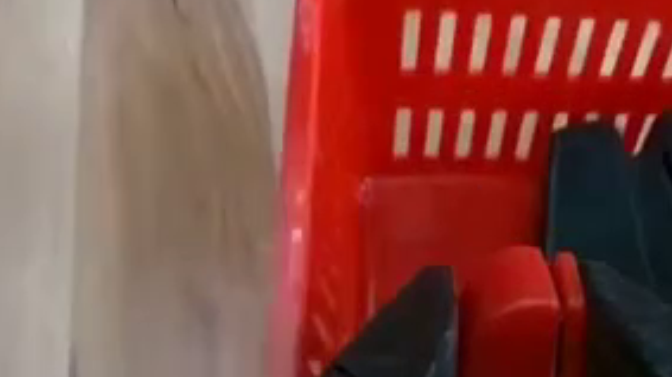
Of the point at x=599, y=50 and the point at x=93, y=69, which one is farther from the camera?
point at x=93, y=69
How far is the point at x=651, y=257 from where the picture was taken? Give it in centimetres. Leave out the unit.
14.2
What's the range from the camera to the point at x=65, y=280? Give it in centimetres. Leave out the unit.
16.7
In this picture, how far from the camera is the point at x=454, y=190? Give it in centimetres. Leave out the unit.
17.5
How far away from the viewer does the point at x=666, y=373 sit? Give it in centimetres. Leave out the unit.
6.9
From this vantage point, how far off is the point at x=540, y=105? Give it in centimetres. Leave out the unit.
16.3
